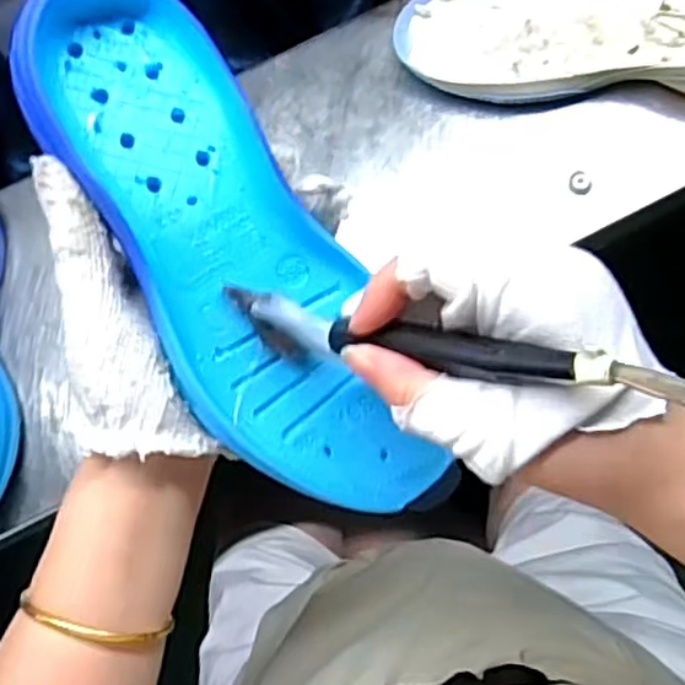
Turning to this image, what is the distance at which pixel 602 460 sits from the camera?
0.843 feet

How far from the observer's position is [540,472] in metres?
0.259

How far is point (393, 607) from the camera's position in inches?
17.95

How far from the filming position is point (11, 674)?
1.077ft

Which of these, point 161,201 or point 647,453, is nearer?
point 647,453

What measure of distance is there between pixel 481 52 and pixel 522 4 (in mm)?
49

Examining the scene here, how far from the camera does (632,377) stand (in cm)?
22.9

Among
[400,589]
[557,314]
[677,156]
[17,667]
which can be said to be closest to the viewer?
[557,314]

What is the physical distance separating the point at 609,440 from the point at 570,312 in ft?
0.143

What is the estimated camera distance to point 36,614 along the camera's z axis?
33.7 centimetres

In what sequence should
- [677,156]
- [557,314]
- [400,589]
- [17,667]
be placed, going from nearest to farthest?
[557,314] → [17,667] → [400,589] → [677,156]

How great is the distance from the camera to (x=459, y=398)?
265 mm

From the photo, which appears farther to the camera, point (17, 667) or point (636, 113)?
point (636, 113)

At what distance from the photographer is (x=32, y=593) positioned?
1.118 ft

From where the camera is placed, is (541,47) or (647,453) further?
(541,47)

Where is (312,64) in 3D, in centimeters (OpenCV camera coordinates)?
(-2.3, -21.4, 60.4)

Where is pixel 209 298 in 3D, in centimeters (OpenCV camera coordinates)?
(-5.5, -1.9, 33.7)

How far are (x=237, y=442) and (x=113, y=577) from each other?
0.073 meters

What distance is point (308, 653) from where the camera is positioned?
1.483 feet

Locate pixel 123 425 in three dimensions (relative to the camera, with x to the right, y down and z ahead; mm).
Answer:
(-86, 32, 326)

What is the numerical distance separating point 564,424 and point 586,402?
0.010m

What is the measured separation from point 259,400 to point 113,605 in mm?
101

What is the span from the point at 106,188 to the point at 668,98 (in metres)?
0.426
